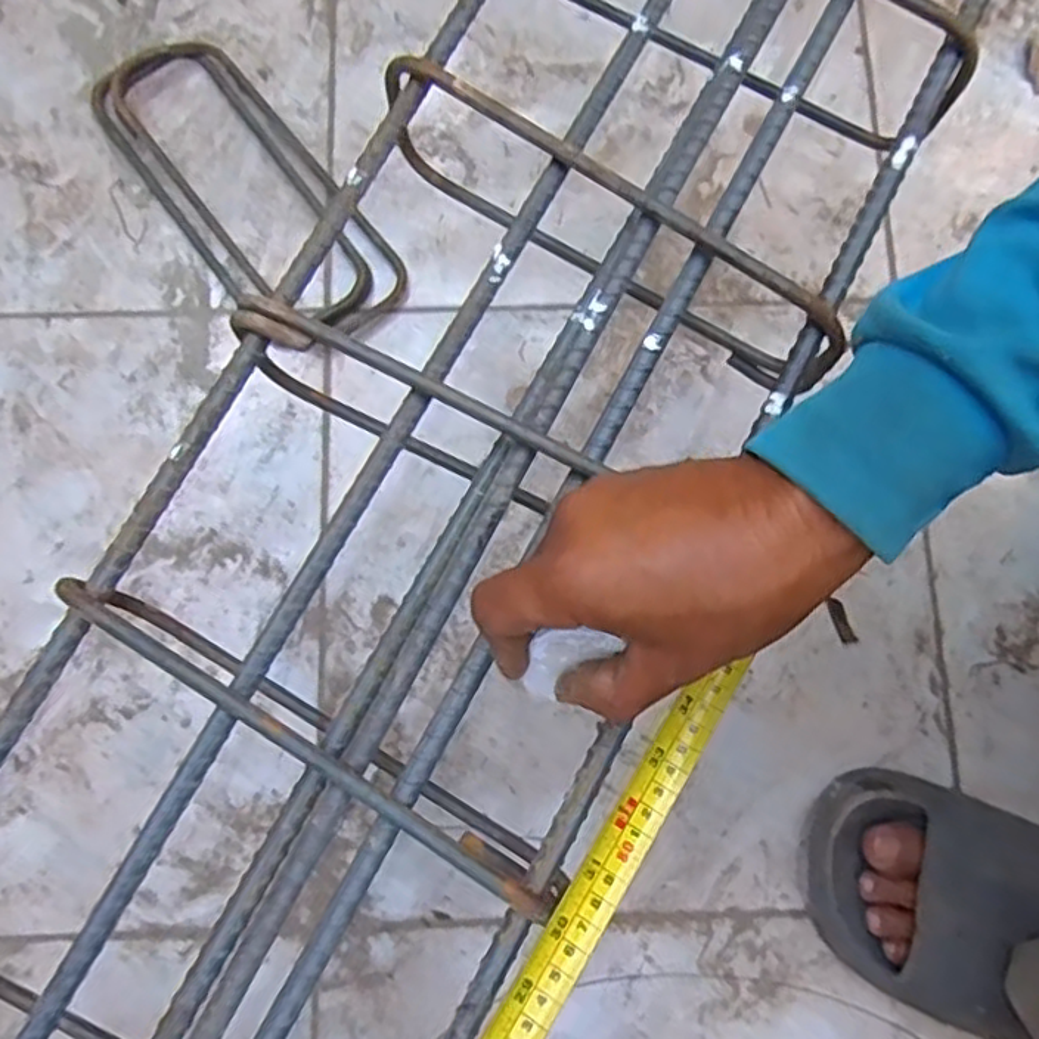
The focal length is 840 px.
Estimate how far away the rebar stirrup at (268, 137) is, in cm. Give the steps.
Endpoints: (129, 57), (362, 328)
Actual span ≈ 25.1 cm
Apparent span = √((362 - 129)² + (328 - 57)²) = 357 px
Depth = focal length × actual span / apparent span = 840 × 25.1 / 357 = 59.1 cm
